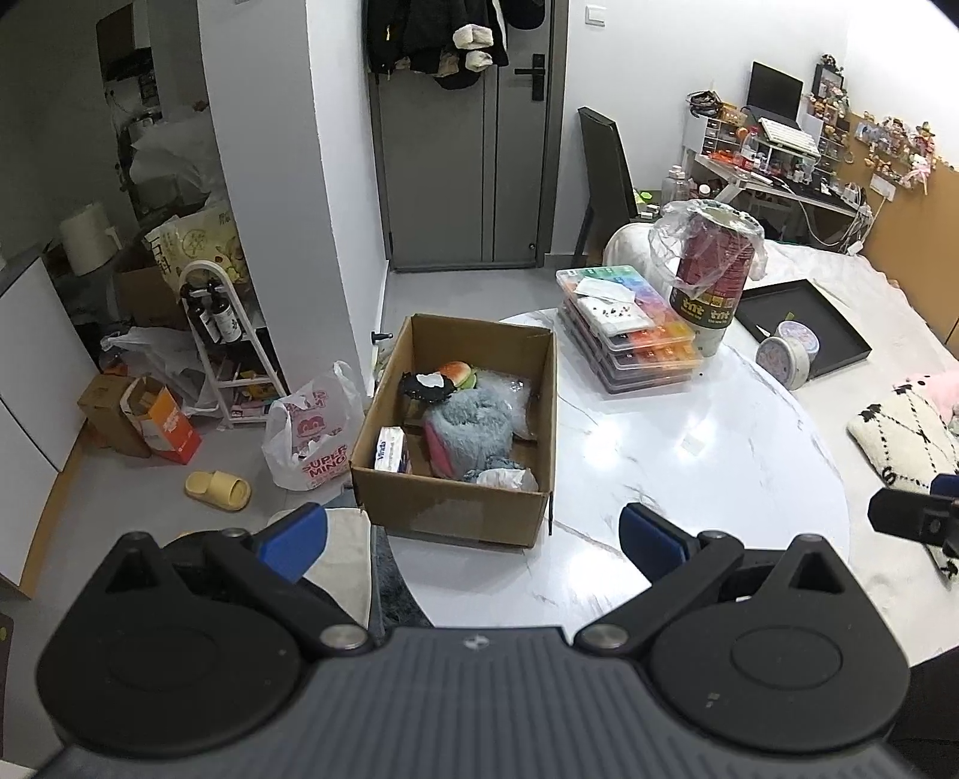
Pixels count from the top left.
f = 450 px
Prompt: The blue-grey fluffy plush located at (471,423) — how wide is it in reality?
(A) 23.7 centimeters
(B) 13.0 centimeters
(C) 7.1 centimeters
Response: C

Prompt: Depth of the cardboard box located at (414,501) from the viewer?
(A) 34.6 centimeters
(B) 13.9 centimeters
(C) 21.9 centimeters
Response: A

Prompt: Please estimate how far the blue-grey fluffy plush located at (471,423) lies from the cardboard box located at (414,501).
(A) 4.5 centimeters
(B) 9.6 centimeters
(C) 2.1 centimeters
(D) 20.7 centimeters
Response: B

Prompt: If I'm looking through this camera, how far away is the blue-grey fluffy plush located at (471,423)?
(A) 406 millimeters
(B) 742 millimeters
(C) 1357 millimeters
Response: A

